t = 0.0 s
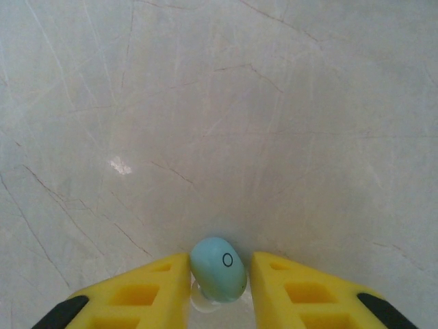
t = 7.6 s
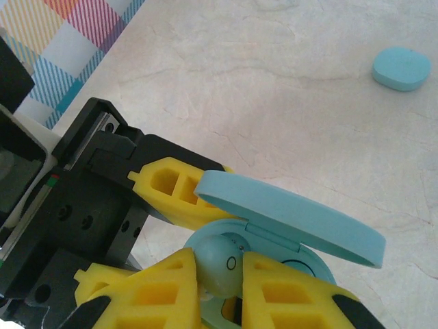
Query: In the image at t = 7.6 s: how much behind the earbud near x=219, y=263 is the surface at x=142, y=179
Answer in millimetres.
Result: 25 mm.
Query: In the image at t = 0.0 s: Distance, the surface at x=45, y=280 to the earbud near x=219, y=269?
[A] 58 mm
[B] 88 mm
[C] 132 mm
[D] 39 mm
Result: B
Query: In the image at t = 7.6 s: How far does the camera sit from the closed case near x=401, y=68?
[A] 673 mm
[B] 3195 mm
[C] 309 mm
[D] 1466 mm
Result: C
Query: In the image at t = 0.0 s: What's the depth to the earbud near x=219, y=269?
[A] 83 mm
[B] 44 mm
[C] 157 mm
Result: A
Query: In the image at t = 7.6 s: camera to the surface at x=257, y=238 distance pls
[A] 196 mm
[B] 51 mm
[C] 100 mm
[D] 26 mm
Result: C
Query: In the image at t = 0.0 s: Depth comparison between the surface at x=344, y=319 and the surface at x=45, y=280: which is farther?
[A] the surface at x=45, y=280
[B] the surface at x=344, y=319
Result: A
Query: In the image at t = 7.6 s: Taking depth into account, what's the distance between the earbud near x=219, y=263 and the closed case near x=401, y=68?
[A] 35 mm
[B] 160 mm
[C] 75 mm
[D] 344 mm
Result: D
